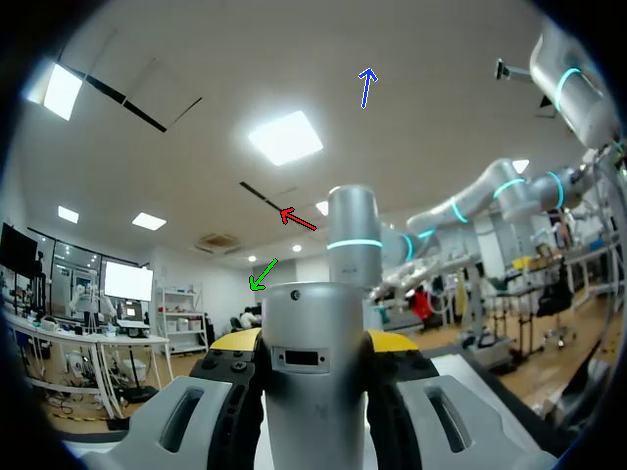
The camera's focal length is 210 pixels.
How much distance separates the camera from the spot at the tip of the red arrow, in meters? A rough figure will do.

3.5 meters

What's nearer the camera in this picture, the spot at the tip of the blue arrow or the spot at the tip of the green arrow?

the spot at the tip of the blue arrow

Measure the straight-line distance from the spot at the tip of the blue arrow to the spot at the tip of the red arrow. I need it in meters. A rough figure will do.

2.7 meters

